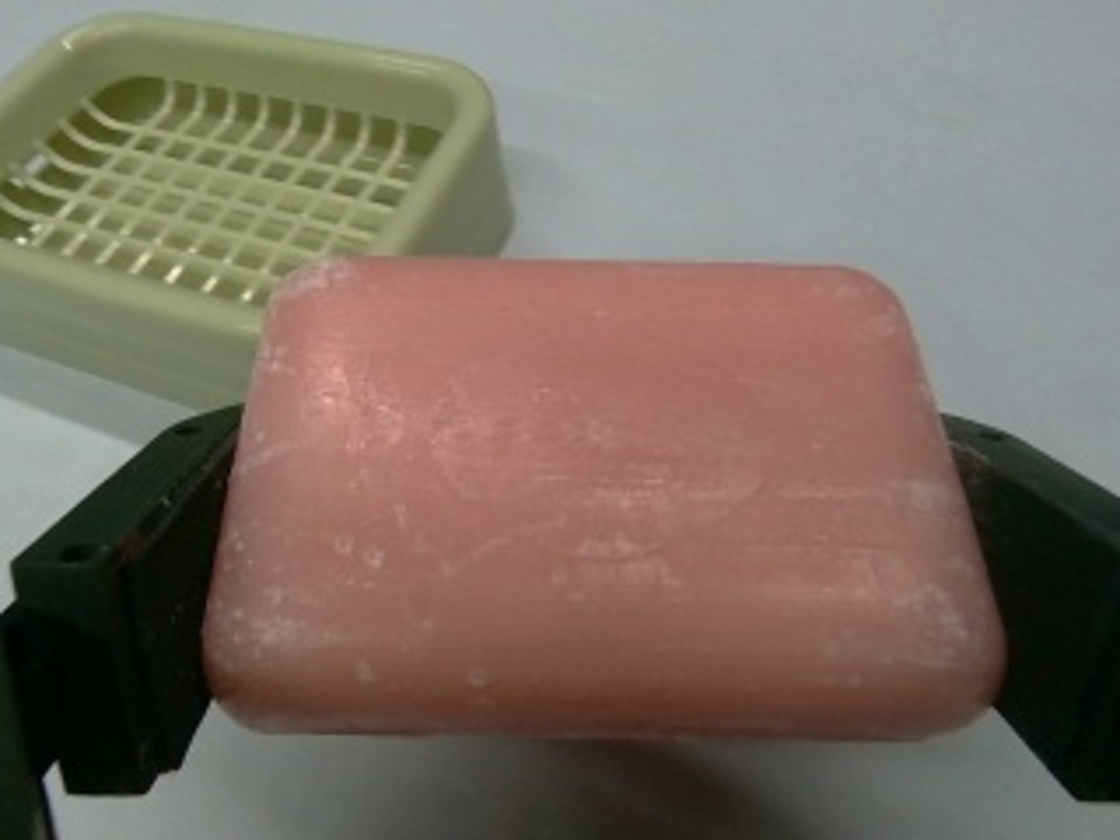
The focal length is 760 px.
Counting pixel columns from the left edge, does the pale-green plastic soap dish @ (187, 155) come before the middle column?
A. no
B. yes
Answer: B
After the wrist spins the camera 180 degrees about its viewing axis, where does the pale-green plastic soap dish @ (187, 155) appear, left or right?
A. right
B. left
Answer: A
